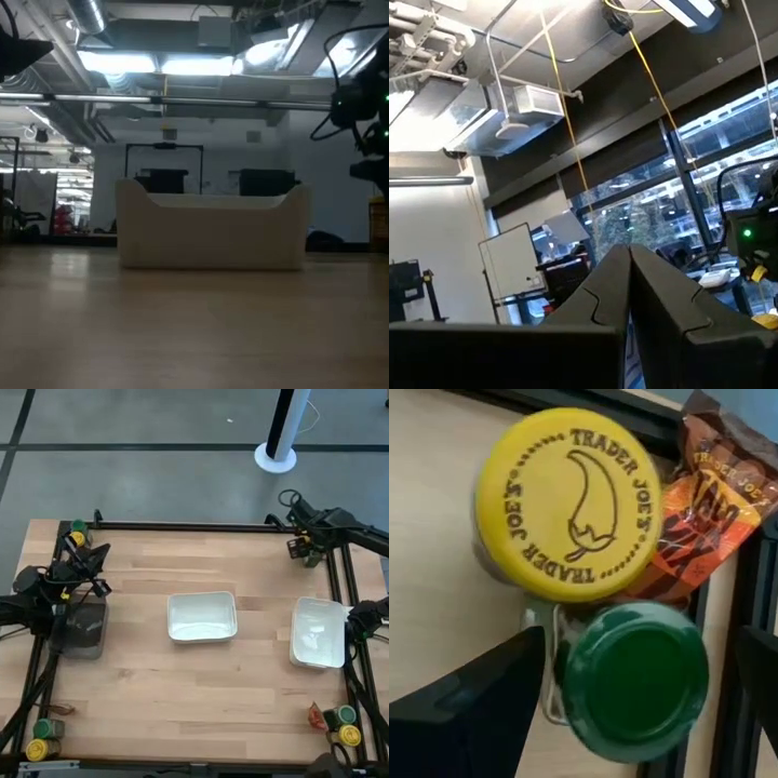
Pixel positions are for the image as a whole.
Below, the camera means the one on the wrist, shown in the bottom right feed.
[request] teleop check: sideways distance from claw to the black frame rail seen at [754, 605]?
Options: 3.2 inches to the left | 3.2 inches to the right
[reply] 3.2 inches to the right
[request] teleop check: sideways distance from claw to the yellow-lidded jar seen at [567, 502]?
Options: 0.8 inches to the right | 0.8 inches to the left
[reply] 0.8 inches to the left
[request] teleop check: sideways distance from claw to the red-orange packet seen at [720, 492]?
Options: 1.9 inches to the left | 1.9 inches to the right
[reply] 1.9 inches to the right
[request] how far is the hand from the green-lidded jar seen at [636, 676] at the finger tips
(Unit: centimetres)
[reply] 1.4 centimetres.
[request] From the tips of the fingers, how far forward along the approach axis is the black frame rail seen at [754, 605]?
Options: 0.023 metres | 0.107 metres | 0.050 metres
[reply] 0.107 metres
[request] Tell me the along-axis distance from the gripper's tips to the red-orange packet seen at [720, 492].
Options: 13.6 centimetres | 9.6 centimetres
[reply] 9.6 centimetres
